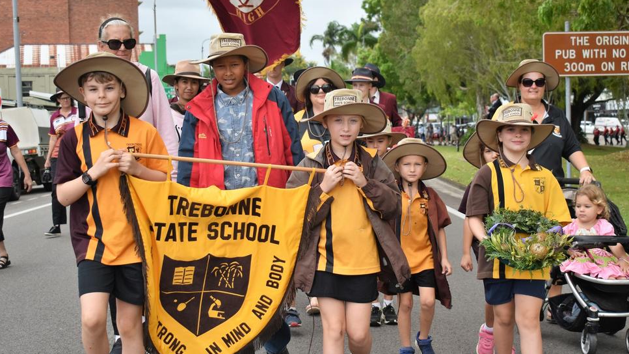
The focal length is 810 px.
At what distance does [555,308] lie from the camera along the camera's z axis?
248 inches

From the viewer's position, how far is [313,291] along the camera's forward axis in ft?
14.6

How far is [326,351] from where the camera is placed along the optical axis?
14.5 feet

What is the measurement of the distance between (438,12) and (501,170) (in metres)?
35.5

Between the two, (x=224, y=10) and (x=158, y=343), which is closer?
(x=158, y=343)

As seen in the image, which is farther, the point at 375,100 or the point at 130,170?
the point at 375,100

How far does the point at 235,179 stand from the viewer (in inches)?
197

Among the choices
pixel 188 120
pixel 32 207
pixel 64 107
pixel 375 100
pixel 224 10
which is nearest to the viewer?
pixel 188 120

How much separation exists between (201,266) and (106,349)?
66 cm

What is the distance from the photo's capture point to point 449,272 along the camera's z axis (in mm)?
5419

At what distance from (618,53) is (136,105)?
1336cm

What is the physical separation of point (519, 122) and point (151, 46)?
2465 inches

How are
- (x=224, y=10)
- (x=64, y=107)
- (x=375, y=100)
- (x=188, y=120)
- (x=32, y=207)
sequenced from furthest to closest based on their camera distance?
(x=32, y=207) > (x=64, y=107) > (x=375, y=100) > (x=224, y=10) > (x=188, y=120)

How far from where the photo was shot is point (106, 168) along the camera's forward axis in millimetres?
4159

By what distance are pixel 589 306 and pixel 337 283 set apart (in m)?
2.32

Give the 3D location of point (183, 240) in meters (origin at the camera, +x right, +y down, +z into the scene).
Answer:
(-0.72, 0.35, 4.49)

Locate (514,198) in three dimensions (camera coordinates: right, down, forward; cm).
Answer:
(124, 14, 497)

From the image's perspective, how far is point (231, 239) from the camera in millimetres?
4583

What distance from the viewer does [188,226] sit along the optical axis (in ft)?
14.8

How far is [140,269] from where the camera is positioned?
4.33 metres

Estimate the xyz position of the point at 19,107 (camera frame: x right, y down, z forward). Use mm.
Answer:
(-9148, -2150, 25408)

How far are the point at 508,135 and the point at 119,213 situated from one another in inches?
95.9

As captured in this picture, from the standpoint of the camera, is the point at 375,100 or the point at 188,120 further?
the point at 375,100
